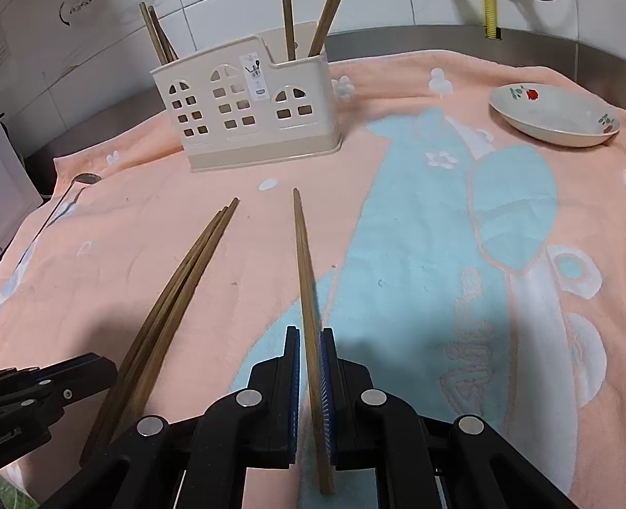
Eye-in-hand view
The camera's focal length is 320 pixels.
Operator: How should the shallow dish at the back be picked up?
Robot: Grip it gently but securely by the rim and keep it level, since it could break if dropped.
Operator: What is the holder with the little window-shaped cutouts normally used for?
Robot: It is normally used to store utensils upright and let them drain.
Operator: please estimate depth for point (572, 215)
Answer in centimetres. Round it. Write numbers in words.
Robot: nineteen centimetres
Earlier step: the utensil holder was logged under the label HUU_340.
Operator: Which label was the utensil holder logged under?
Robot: The utensil holder was logged under HUU_340.
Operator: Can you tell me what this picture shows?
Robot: A black gripper is positioned around a wooden chopstick on a pink and blue cloth, with more chopsticks, a pale utensil holder and a white dish nearby.
